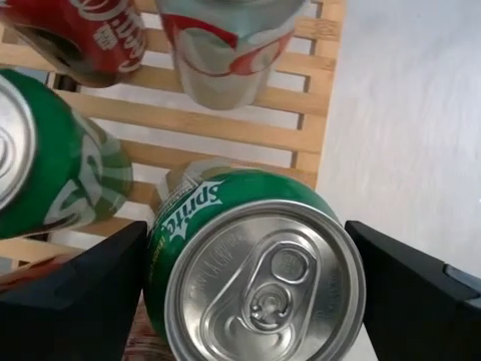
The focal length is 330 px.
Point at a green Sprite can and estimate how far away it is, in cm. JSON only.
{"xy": [254, 265], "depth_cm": 8.5}
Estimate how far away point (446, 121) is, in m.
0.390
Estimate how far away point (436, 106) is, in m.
0.391
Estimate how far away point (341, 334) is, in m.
0.088
